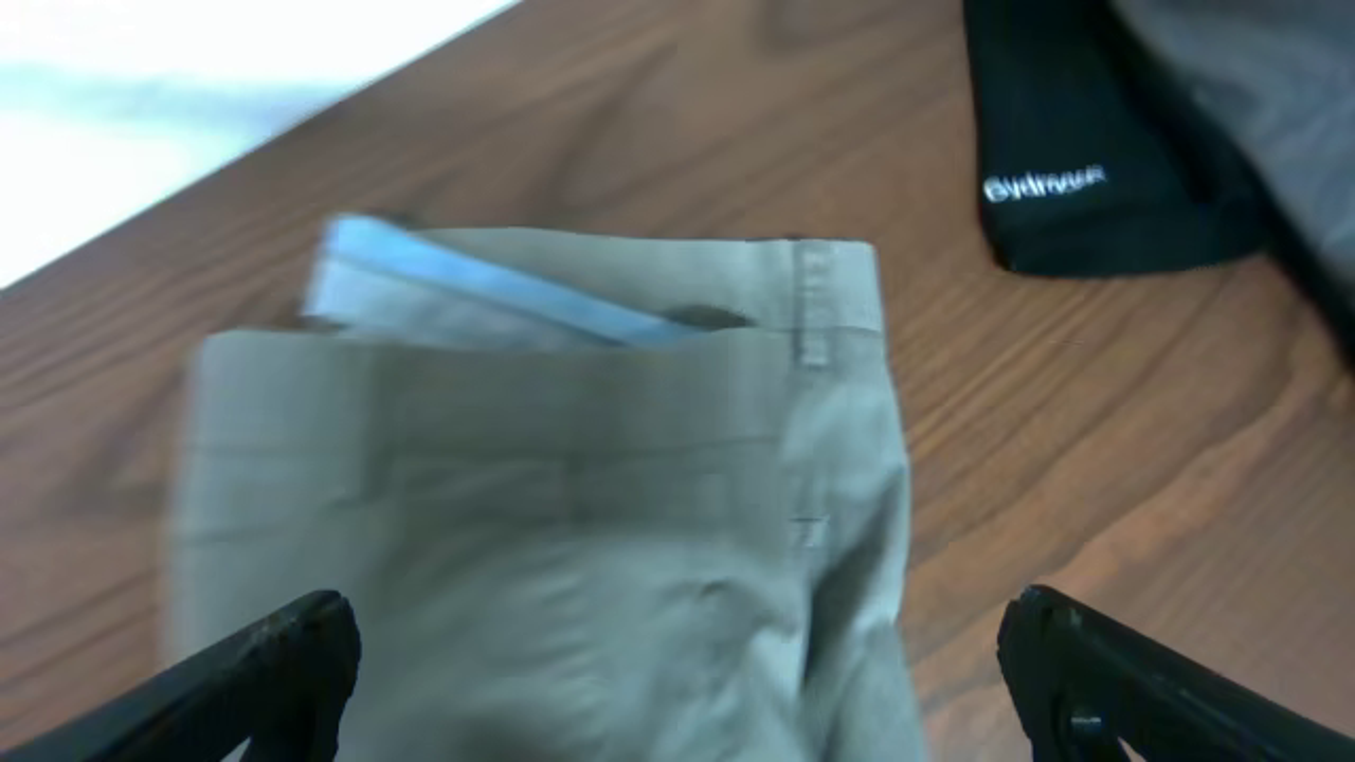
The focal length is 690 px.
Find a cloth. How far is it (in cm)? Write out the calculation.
Pixel: (600, 521)
Endpoints: (176, 495), (907, 495)
Size in the image = 907 - 176 = 731 px
True size: about 23.1 cm
Depth = focal length * true size / size in the image = 690 * 23.1 / 731 = 21.8 cm
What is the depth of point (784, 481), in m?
0.224
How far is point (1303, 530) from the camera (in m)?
0.238
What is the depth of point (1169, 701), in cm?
6.6
